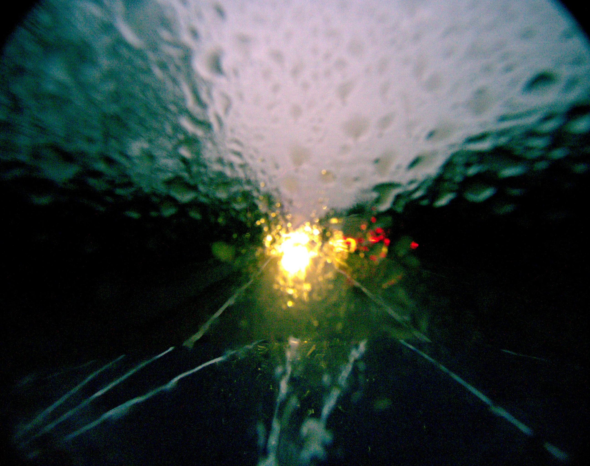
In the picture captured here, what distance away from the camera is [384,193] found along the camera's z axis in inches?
1557

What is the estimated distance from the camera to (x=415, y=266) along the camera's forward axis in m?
10.4

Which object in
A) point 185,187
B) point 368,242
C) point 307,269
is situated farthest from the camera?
point 185,187

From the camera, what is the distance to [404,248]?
23285 mm

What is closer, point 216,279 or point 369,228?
point 216,279

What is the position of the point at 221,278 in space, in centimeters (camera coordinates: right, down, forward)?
(-321, 186, 890)

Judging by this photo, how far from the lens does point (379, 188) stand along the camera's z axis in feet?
127

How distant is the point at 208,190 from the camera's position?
27.7 m

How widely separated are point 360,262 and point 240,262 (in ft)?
25.6

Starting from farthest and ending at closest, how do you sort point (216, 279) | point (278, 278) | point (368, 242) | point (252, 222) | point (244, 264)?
point (252, 222) → point (244, 264) → point (368, 242) → point (216, 279) → point (278, 278)

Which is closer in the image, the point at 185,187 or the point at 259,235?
the point at 185,187

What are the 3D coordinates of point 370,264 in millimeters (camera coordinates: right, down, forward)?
(3561, 1379, 9930)

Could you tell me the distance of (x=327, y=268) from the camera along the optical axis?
977cm

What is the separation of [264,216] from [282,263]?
45533 millimetres

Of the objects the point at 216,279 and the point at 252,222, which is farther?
the point at 252,222

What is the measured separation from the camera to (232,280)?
7.96 m

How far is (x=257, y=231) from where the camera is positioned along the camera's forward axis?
182ft

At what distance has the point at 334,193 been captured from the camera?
33993 mm

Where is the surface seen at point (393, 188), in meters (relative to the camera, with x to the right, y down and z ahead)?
(17.79, -8.61, 38.01)

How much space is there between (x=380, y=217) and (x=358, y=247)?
5.95ft

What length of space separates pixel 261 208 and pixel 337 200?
70.9 ft

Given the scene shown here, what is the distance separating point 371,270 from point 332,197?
26328mm

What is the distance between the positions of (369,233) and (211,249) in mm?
18594
